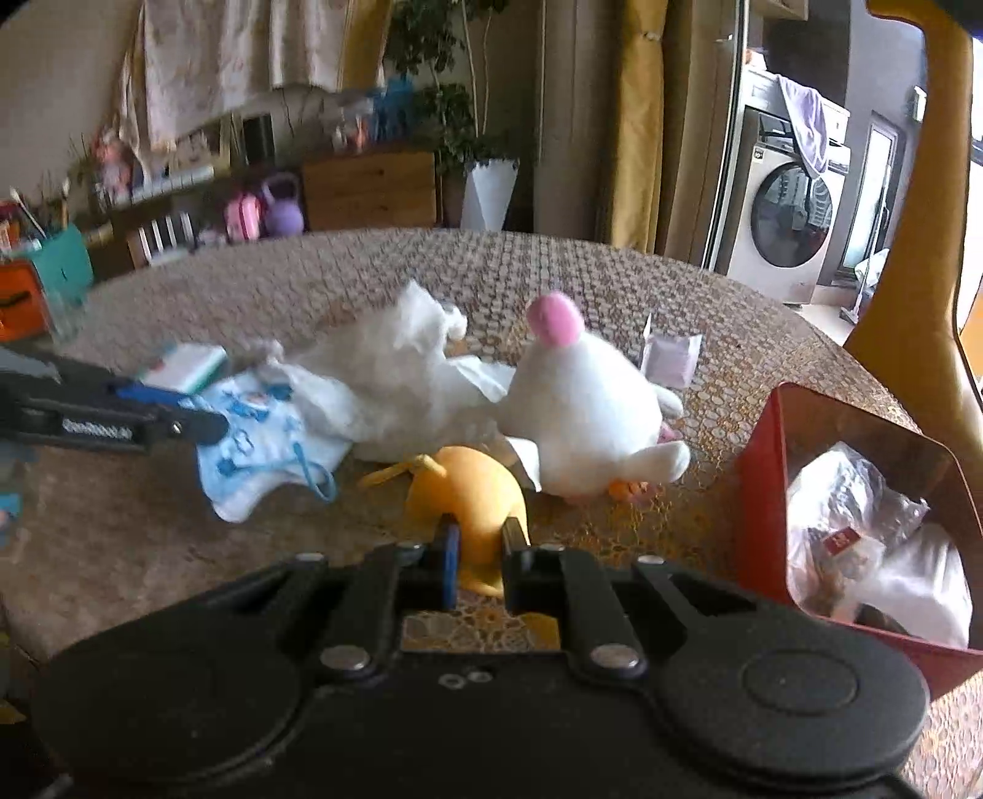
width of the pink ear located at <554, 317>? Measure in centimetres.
2.6 cm
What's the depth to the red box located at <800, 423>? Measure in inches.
10.3 in
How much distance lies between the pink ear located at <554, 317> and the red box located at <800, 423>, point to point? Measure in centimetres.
19.5 cm
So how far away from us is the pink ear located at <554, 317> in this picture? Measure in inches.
8.8 in
